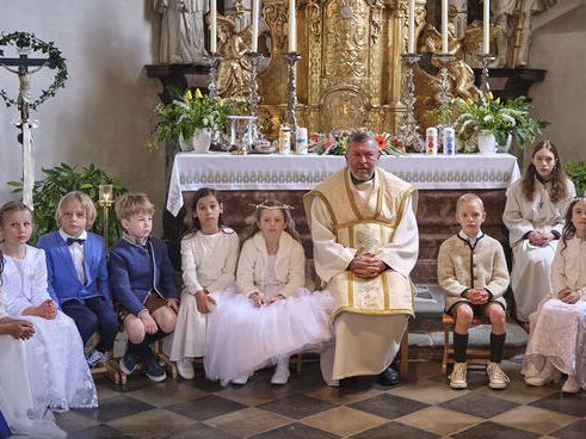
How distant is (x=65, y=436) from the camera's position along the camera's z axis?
15.8 ft

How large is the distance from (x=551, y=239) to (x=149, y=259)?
302 cm

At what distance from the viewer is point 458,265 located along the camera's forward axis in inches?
233

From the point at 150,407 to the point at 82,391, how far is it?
41 centimetres

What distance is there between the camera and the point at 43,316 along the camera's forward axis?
17.3 feet

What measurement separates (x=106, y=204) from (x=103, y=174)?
1843 mm

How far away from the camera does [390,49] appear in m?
8.44

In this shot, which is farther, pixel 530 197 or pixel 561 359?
pixel 530 197

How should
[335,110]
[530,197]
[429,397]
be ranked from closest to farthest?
[429,397], [530,197], [335,110]

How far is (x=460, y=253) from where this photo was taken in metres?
5.94

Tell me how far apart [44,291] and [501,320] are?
2.88m

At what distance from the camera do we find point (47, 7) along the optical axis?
8.66 m

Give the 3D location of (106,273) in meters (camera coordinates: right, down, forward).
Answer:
(-1.22, 0.36, 5.94)

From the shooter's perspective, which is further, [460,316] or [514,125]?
[514,125]

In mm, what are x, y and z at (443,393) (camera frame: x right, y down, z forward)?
(950, 1099, 5519)

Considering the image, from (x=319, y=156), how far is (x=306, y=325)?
6.93 feet

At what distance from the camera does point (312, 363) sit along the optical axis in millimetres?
6260

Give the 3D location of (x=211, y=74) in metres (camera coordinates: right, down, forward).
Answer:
(-0.72, -1.29, 7.93)

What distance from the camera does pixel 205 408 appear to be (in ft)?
17.4

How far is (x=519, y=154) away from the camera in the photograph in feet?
31.6

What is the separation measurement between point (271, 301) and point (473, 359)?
1.42m

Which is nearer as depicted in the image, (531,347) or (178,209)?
(531,347)

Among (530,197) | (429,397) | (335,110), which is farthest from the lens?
(335,110)
